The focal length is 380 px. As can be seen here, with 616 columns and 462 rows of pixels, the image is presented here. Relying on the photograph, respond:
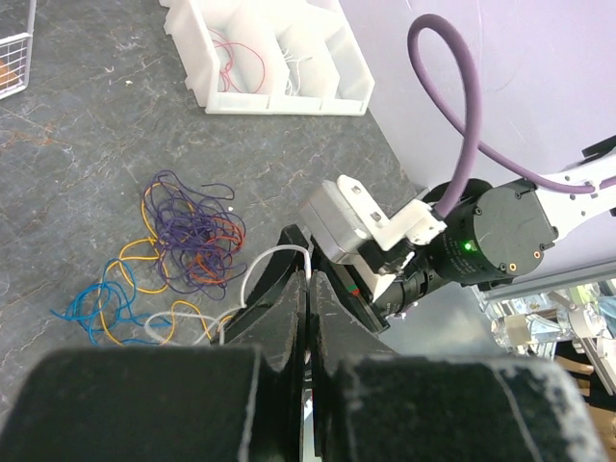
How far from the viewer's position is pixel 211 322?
1.449 feet

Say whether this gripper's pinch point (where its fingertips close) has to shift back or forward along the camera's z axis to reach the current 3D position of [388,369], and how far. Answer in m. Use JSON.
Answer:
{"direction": "back", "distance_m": 0.116}

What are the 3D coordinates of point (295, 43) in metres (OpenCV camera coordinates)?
(-0.034, -0.337, 0.672)

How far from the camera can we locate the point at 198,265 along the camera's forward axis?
0.45 metres

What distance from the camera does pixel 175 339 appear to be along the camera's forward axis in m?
0.41

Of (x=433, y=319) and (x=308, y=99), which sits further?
(x=433, y=319)

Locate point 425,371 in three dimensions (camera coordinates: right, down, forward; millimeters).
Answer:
(10, 12, 32)

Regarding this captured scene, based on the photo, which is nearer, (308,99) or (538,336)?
(308,99)

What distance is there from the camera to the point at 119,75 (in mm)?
468

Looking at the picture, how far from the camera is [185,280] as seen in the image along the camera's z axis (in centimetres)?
43.7

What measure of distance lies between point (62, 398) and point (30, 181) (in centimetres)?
43.0

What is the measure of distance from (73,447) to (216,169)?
51.1cm

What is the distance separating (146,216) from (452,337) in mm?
610

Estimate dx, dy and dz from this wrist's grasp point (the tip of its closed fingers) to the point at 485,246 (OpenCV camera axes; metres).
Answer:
(0.102, -0.011, 0.069)

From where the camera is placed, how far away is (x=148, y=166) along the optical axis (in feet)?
1.49

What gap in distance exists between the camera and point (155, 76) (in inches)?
19.73

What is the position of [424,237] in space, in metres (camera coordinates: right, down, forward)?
(0.053, 0.003, 0.180)

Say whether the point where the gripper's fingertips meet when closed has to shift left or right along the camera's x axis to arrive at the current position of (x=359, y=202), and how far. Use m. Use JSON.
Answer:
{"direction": "right", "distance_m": 0.026}

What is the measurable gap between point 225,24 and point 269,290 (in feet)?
1.67

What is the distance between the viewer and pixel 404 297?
0.901ft

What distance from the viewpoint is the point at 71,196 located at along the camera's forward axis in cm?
38.7

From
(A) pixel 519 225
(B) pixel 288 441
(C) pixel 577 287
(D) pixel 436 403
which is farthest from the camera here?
(C) pixel 577 287

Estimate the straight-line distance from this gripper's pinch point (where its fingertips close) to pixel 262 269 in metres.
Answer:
0.37

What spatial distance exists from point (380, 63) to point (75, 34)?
1.915 ft

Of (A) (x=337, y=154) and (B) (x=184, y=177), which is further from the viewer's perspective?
(A) (x=337, y=154)

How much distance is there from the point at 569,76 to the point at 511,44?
113mm

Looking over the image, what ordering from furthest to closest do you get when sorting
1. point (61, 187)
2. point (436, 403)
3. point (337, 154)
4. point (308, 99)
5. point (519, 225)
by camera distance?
point (337, 154) → point (308, 99) → point (61, 187) → point (519, 225) → point (436, 403)
